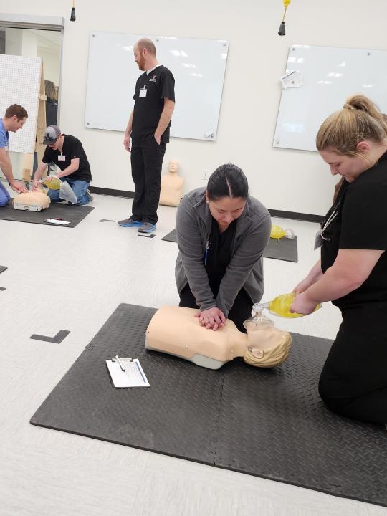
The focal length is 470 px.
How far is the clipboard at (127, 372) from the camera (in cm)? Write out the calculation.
Edge pixels: (105, 360), (150, 386)
Real size ≈ 18.8 cm
Size in pixels = √((150 − 105)² + (386 − 360)²) = 52 px
Depth = focal length × real size / size in pixels = 470 × 18.8 / 52 = 169.9 cm
